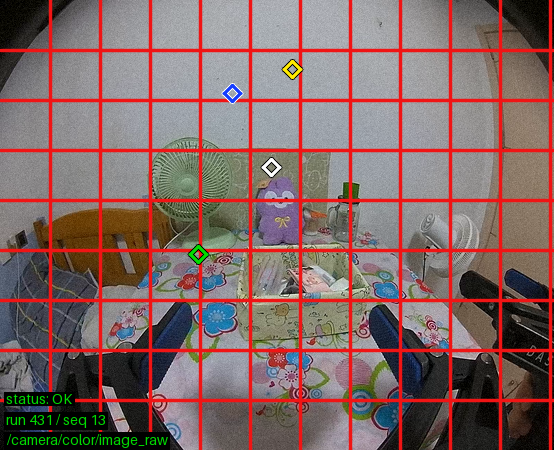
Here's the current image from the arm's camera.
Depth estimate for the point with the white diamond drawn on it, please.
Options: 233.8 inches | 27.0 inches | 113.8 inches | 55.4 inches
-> 27.0 inches
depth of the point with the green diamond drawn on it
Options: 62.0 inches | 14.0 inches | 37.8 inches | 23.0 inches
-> 23.0 inches
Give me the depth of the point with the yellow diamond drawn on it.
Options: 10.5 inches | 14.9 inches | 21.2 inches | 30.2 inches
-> 21.2 inches
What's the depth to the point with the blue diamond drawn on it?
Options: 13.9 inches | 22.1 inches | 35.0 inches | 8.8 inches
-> 22.1 inches
